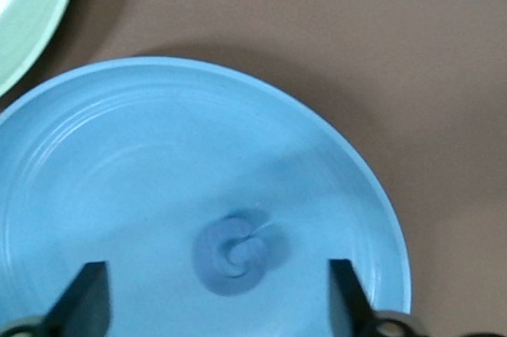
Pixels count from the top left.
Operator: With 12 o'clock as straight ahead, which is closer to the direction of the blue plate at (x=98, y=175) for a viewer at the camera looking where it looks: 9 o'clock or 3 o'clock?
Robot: 9 o'clock
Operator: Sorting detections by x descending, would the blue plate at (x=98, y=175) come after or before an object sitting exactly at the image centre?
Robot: After
